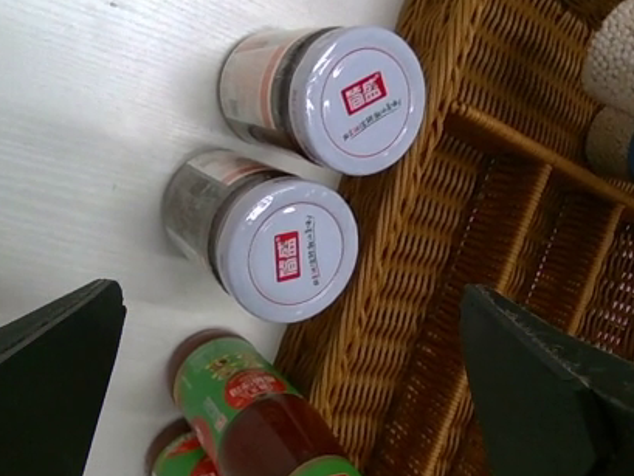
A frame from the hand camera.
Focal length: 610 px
- L/R offset from the gripper to the grey-lidded jar seen at [332, 95]: 1.4 centimetres to the right
- fingertips to the wicker tray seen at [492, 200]: 27.3 centimetres
- fingers to the grey-lidded jar seen at [332, 95] forward along the tool axis: 11.3 centimetres
